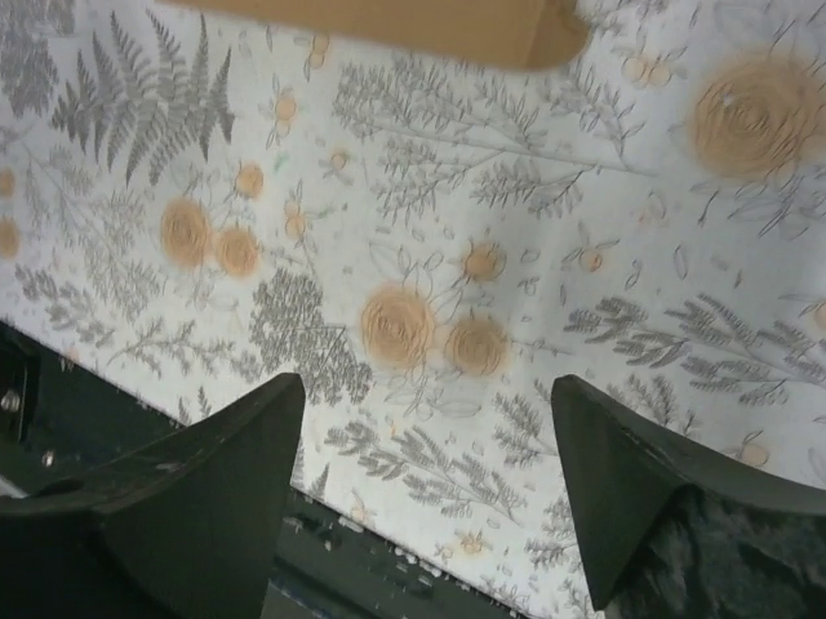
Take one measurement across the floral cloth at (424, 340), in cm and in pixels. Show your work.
Real span ≈ 24.4 cm
Endpoints: (424, 57), (424, 560)
Apparent span = 560 − 57 = 503 px
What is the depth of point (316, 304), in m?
0.29
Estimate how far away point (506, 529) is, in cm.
26.3
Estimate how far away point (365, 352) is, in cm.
28.5
